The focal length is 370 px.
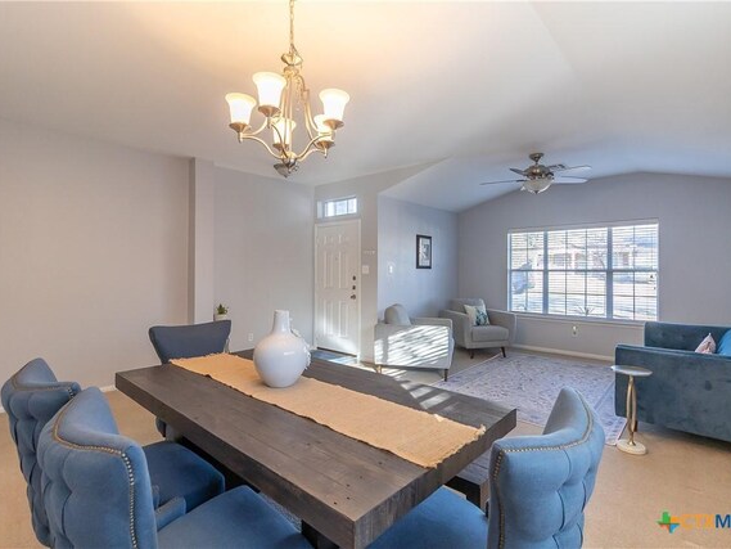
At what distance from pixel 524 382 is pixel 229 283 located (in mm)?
3722

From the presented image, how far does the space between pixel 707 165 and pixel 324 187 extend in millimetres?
4572

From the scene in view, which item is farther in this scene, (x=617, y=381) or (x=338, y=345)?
(x=338, y=345)

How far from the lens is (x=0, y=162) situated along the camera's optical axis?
3.18 meters

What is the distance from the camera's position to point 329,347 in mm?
5539

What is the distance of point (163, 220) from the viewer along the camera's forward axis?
4.16 meters

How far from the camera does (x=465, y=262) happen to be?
266 inches

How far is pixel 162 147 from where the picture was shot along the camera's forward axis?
387 centimetres

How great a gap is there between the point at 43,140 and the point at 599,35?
449cm

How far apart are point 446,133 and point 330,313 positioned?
9.79 feet

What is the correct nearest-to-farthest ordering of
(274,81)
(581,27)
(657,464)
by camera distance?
(274,81), (581,27), (657,464)

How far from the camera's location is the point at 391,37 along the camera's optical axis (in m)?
2.17

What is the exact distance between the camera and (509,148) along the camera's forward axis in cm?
411

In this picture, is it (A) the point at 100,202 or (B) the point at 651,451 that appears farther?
(A) the point at 100,202

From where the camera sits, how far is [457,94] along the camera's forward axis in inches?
113

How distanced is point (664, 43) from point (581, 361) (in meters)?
4.27

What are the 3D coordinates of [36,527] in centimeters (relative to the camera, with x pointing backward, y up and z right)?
(-115, -80, -104)

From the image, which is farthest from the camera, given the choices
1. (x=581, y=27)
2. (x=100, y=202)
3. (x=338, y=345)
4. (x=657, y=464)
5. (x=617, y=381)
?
(x=338, y=345)

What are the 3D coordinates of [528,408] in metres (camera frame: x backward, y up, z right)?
(-3.43, -1.22, 1.49)

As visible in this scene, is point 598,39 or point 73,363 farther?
point 73,363

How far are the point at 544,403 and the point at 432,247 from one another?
3070mm

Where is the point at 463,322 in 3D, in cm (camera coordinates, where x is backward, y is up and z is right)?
(-541, -69, 141)

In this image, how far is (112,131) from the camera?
3.45 metres
